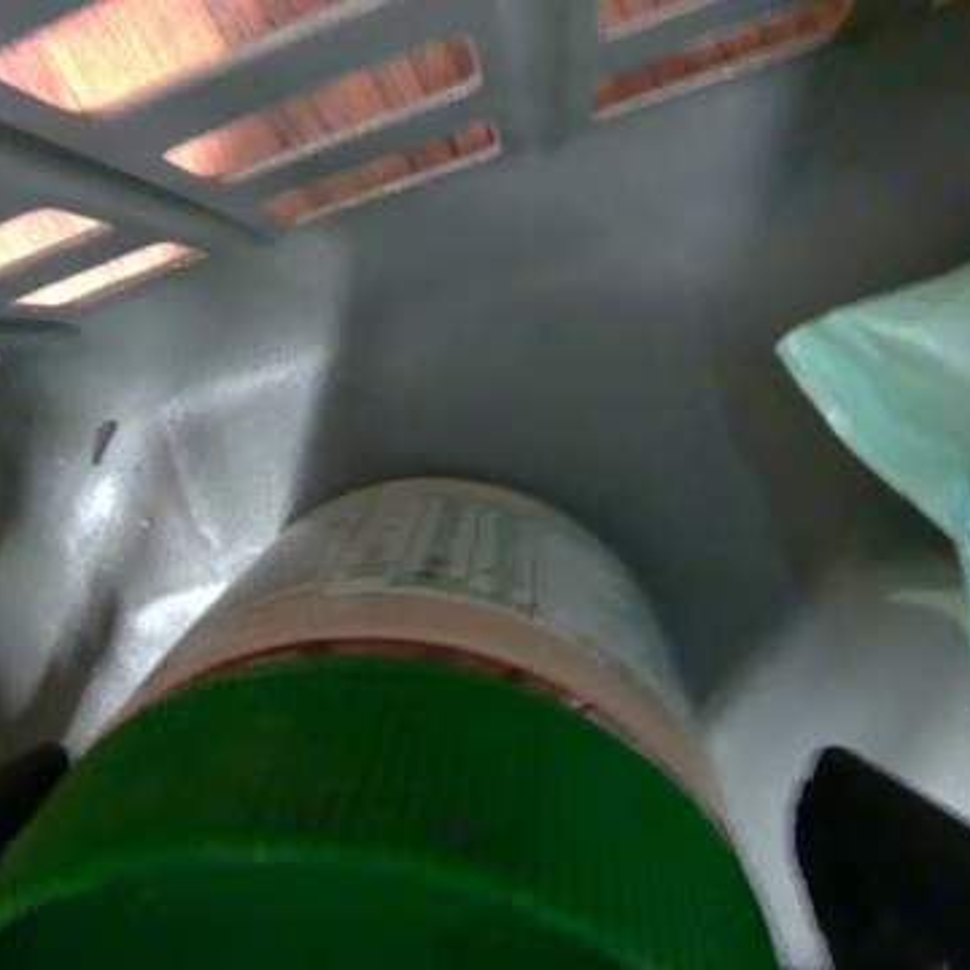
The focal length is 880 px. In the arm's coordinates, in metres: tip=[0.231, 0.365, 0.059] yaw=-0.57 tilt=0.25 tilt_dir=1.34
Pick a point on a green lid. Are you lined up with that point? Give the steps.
Green lid: at (357, 809)
Where the gripper would land: (446, 657)
Error right in the picture ≈ -0.001 m
Error up in the picture ≈ 0.020 m (measured parallel to the ground, though from here the point appears below the landing spot)
Picture right, in the arm's axes = (cos(yaw), sin(yaw)) = (cos(-0.57), sin(-0.57)) = (0.842, -0.540)
Picture up, in the arm's axes = (-sin(yaw), cos(yaw)) = (0.540, 0.842)
Move = error right × picture right + error up × picture up = -0.001 × (0.842, -0.540) + 0.020 × (0.540, 0.842) = (0.010, 0.017) m
Goal = tip + move = (0.231, 0.365) + (0.010, 0.017) = (0.241, 0.382) m
Length of the move = √(0.010² + 0.017²) = 0.01972 m
Lined up (within 0.02 m)? 0.01972 < 0.02, so yes
